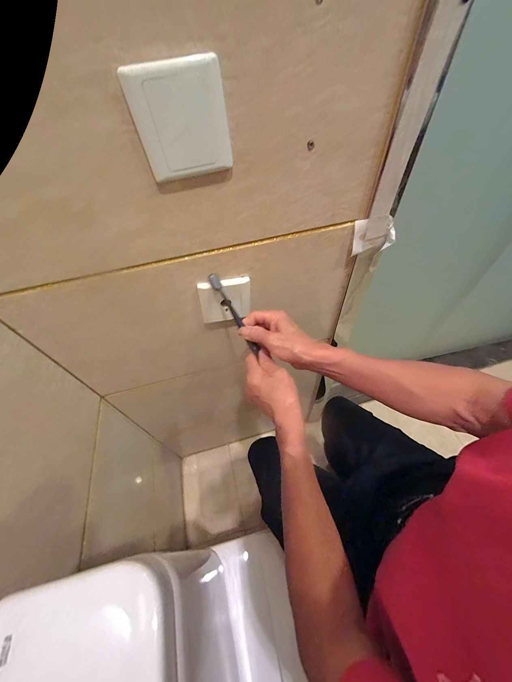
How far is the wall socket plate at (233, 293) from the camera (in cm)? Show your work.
Opposite edges: (198, 299), (250, 299)
Actual size ≈ 8.5 cm
Apparent size = 250 - 198 = 52 px
Focal length ≈ 250 px
Depth = focal length · actual size / apparent size = 250 · 8.5 / 52 = 40.9 cm
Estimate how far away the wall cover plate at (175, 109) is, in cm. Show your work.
Opposite edges: (166, 59), (186, 178)
Actual size ≈ 11.2 cm
Apparent size = √((186 - 166)² + (178 - 59)²) = 121 px
Depth = focal length · actual size / apparent size = 250 · 11.2 / 121 = 23.1 cm
